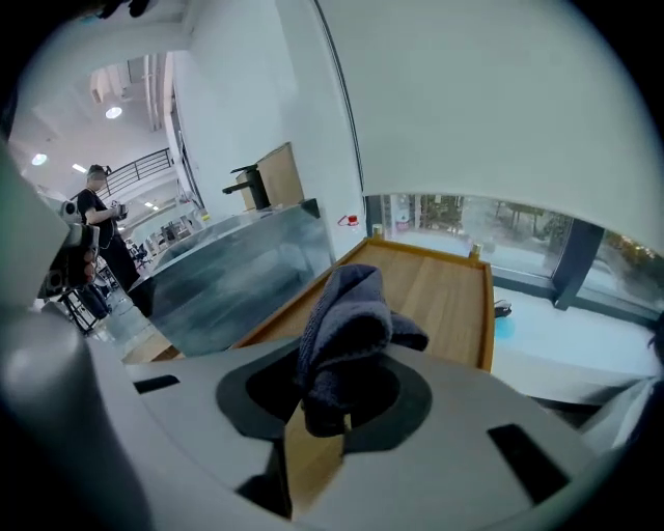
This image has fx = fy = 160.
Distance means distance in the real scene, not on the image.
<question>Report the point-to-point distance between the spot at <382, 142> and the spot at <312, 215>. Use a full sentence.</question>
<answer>The real-world distance between the spot at <382, 142> and the spot at <312, 215> is approximately 36.7 cm.</answer>
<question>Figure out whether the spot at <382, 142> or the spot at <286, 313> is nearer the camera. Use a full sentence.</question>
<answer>Of the spot at <286, 313> and the spot at <382, 142>, the shallower in depth is the spot at <286, 313>.</answer>
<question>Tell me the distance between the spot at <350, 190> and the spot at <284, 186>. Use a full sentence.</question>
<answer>The straight-line distance between the spot at <350, 190> and the spot at <284, 186> is 25.6 cm.</answer>
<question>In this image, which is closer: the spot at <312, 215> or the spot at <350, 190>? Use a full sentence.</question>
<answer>Between the spot at <312, 215> and the spot at <350, 190>, the one closer to the camera is the spot at <312, 215>.</answer>
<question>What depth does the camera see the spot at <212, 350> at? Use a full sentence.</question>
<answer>Along the camera's viewing axis, the spot at <212, 350> is 29.5 cm out.</answer>
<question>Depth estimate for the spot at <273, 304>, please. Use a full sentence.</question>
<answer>The spot at <273, 304> appears at a camera distance of 41.4 cm.</answer>
